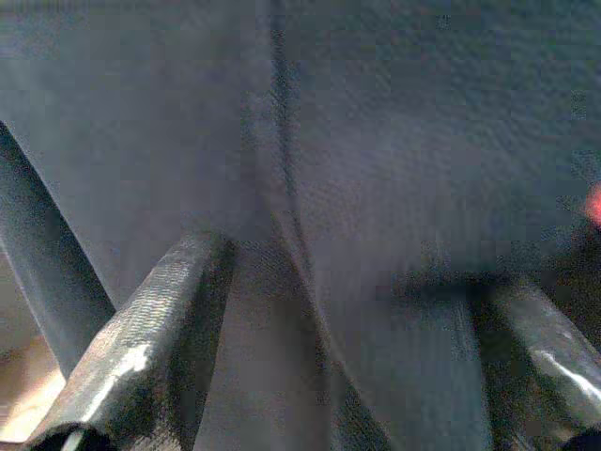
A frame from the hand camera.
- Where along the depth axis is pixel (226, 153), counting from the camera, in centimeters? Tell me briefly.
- The camera is separated from pixel (226, 153) by 9.5cm.
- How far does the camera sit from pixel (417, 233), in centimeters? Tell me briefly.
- In this image, the depth of pixel (417, 233) is roughly 6.4cm.
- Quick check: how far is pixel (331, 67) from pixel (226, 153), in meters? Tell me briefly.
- The estimated distance from pixel (226, 153) to pixel (331, 67) is 0.039m.
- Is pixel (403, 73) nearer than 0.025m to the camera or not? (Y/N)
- N
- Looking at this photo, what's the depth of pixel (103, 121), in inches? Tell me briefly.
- From where the picture was taken, pixel (103, 121) is about 4.4in away.
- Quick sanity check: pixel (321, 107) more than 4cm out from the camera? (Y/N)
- Y
